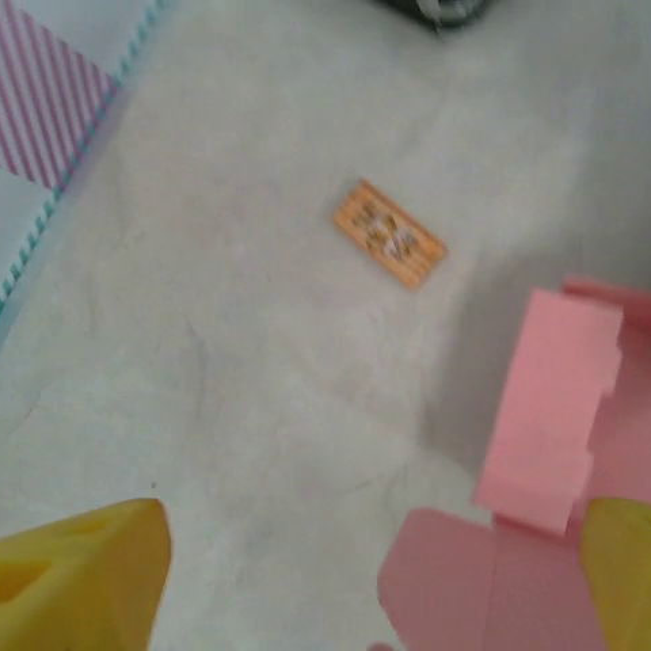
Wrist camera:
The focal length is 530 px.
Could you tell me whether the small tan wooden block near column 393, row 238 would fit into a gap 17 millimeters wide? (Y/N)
N
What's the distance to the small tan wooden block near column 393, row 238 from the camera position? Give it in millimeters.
About 277 millimeters.
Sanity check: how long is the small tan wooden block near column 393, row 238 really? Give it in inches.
About 2.4 inches.
